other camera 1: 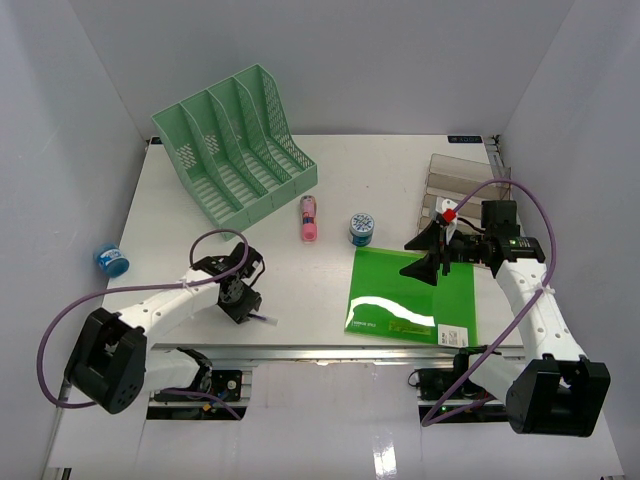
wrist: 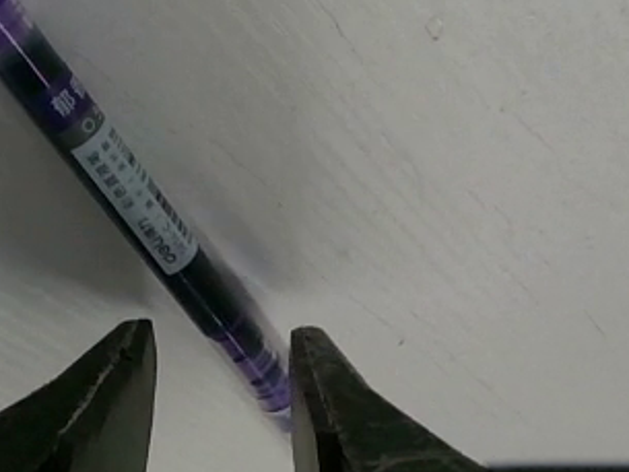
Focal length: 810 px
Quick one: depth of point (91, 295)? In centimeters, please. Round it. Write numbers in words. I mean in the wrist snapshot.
Fifteen centimetres.
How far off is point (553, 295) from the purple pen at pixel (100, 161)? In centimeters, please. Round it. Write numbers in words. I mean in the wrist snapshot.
Ten centimetres.
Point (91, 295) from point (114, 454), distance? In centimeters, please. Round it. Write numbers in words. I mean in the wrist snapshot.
Six centimetres.
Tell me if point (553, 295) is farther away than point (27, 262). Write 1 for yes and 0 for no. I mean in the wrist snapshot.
1
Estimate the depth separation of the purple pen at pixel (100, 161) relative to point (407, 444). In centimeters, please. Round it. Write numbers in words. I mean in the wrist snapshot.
Four centimetres.
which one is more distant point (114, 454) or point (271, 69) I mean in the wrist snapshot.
Point (271, 69).
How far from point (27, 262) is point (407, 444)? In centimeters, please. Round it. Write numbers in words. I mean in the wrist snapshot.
Nine centimetres.
